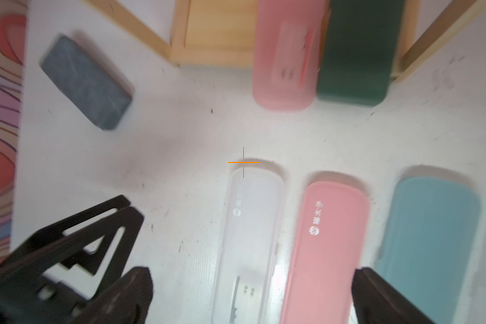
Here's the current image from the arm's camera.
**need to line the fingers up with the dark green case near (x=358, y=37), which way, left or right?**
right

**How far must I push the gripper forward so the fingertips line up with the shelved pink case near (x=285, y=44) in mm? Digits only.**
209

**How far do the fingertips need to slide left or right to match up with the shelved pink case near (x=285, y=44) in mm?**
right 32

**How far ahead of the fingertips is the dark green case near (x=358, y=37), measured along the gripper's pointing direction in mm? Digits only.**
182

